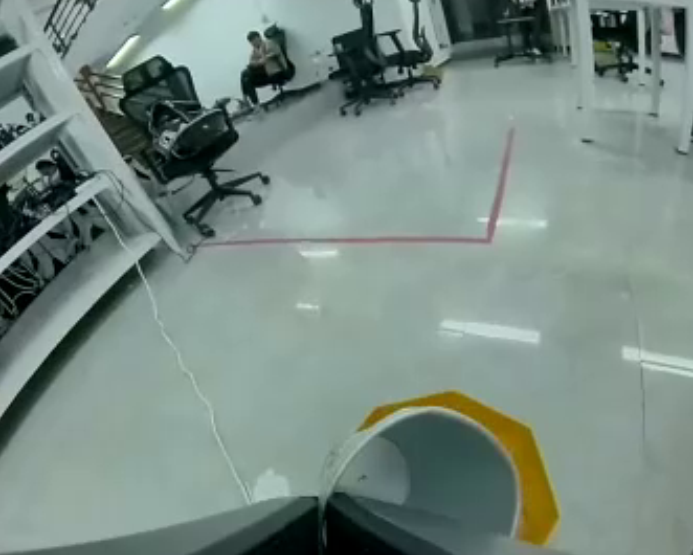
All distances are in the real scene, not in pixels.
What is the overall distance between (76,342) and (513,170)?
2.457 meters

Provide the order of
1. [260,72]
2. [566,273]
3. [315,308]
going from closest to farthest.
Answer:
[566,273] < [315,308] < [260,72]

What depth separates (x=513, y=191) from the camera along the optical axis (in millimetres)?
1220

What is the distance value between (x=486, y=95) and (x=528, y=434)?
3.245 meters

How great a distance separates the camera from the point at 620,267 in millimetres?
755

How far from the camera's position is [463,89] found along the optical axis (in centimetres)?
316.7

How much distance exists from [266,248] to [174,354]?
0.635 meters

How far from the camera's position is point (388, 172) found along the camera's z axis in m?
1.737

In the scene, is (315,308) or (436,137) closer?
(315,308)

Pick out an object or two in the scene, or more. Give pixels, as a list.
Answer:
- paper cup [442, 470]

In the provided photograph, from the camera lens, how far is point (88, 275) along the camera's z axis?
164.2 cm

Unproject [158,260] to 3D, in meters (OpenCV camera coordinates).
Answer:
(-1.218, -0.152, 1.913)

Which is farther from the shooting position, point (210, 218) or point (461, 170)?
point (210, 218)

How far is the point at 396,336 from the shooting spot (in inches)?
31.59

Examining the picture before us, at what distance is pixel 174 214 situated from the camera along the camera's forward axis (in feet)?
7.471

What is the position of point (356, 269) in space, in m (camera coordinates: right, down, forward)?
(0.036, -0.029, 1.098)

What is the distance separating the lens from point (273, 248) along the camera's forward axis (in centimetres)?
143.9

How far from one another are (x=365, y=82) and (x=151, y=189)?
8.248ft
